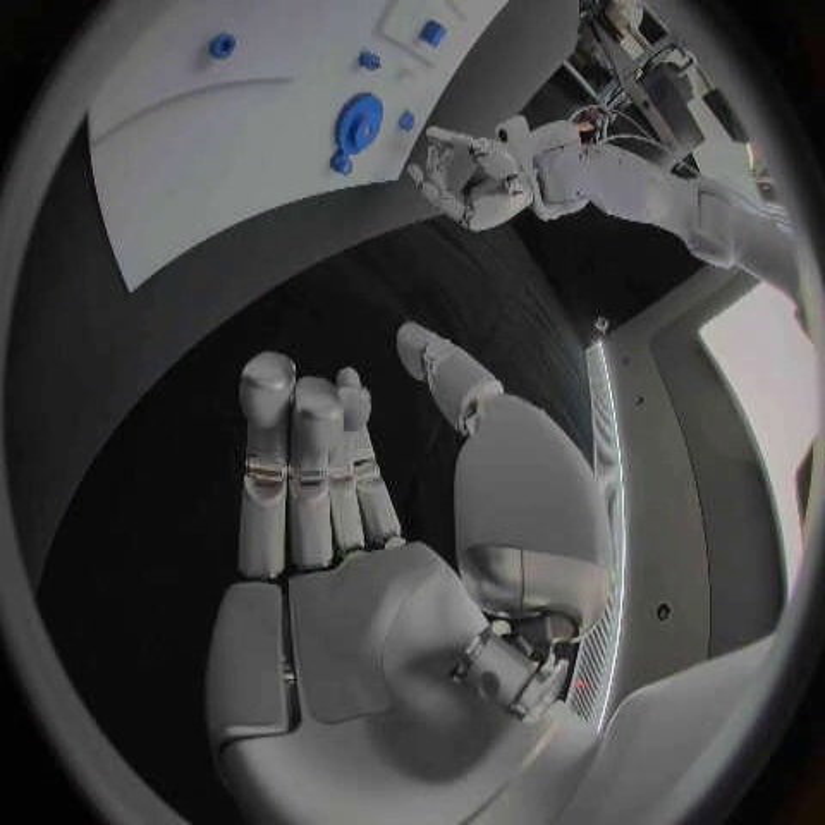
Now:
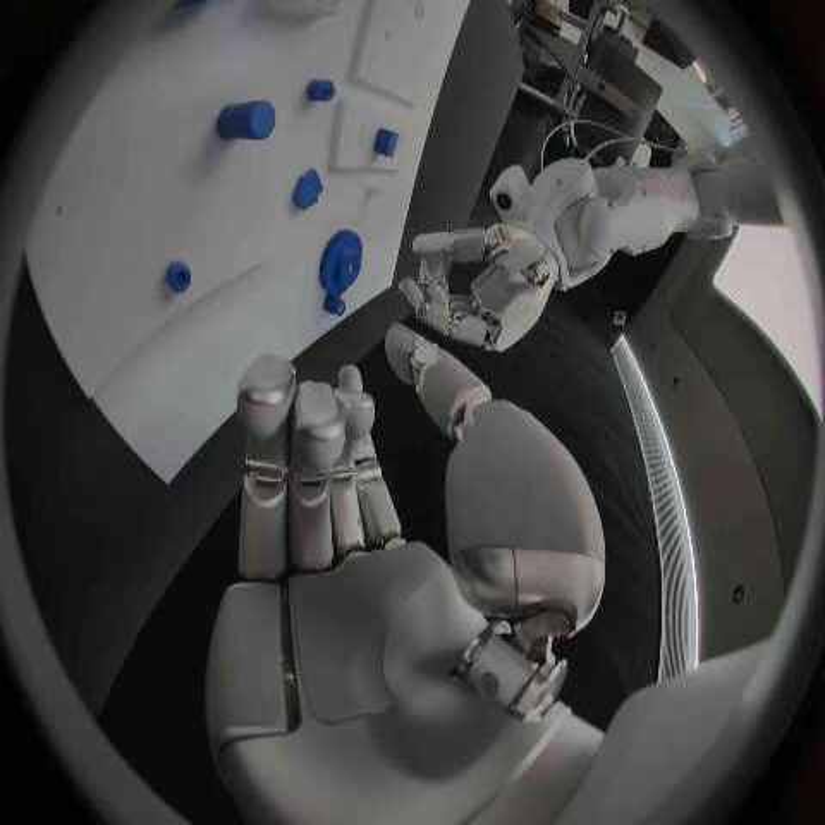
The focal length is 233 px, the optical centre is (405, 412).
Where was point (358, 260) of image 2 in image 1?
[376, 127]
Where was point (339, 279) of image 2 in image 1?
[354, 137]
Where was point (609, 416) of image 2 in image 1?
[572, 408]
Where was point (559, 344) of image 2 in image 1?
[540, 323]
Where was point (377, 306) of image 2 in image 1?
[378, 196]
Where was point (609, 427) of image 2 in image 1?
[570, 417]
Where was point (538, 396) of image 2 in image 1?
[511, 360]
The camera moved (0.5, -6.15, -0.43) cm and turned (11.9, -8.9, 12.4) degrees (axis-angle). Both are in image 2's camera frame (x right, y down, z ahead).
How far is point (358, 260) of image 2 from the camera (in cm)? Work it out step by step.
Match in image 1: (376, 127)
Lens distortion: too large to triangulate
Depth by eye ~ 23.9 cm
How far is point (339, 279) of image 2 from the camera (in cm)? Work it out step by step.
Match in image 1: (354, 137)
Lens distortion: too large to triangulate
Depth by eye ~ 22.6 cm
